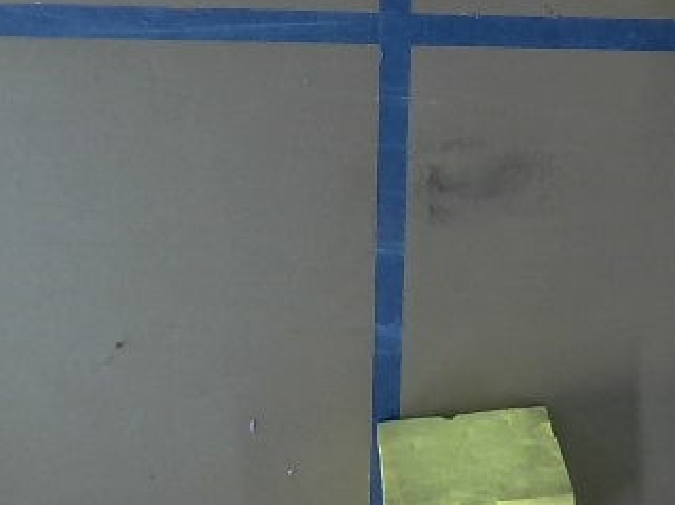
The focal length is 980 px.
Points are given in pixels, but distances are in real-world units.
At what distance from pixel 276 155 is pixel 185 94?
34 mm

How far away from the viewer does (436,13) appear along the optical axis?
0.31 meters

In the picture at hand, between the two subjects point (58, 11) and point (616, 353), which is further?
point (616, 353)

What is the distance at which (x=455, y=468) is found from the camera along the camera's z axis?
31.8cm

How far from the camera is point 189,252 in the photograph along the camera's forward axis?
1.100 ft

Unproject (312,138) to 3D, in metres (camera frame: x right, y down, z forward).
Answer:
(-0.008, -0.037, 0.321)

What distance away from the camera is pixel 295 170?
1.064 ft

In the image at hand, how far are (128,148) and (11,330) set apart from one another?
7.7cm

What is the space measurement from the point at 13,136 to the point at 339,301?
0.12m

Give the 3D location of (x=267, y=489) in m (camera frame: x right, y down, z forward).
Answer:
(-0.025, 0.087, 0.364)

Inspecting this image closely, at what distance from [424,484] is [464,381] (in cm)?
4.9

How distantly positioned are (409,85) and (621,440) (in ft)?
0.50

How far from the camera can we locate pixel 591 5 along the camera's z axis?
0.30 meters

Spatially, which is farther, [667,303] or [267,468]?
[267,468]

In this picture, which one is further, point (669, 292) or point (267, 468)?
point (267, 468)

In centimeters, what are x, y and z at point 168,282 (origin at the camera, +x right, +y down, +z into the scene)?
(-5.7, 1.0, 33.9)

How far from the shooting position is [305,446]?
14.09 inches

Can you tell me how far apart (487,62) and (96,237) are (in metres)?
0.14

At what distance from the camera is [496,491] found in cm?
30.2

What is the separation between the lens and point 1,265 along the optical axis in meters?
0.34

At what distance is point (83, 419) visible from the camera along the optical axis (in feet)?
1.17
